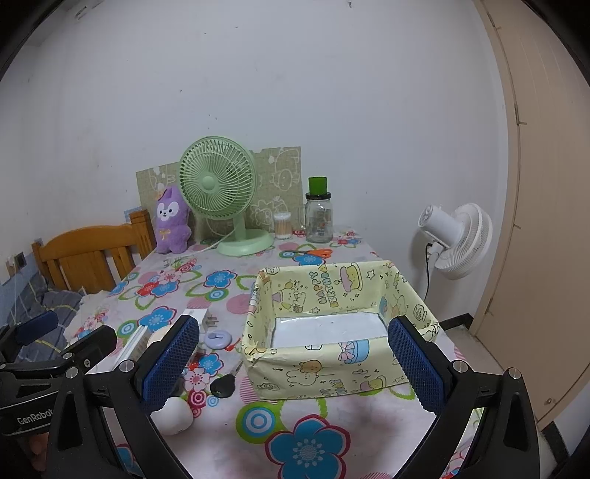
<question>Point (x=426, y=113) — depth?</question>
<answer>63.3 centimeters</answer>
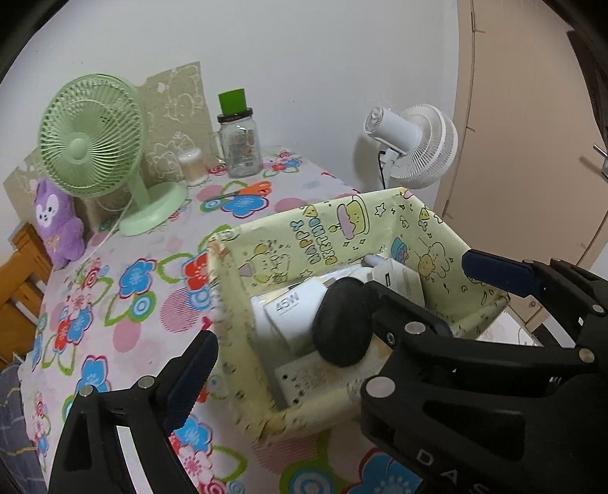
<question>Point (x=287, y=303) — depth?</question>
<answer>19.9 centimeters</answer>
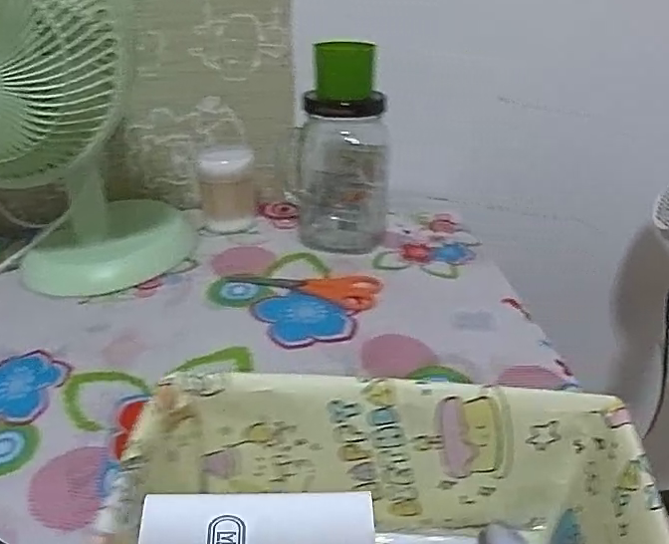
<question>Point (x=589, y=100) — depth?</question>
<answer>66.7 centimeters</answer>
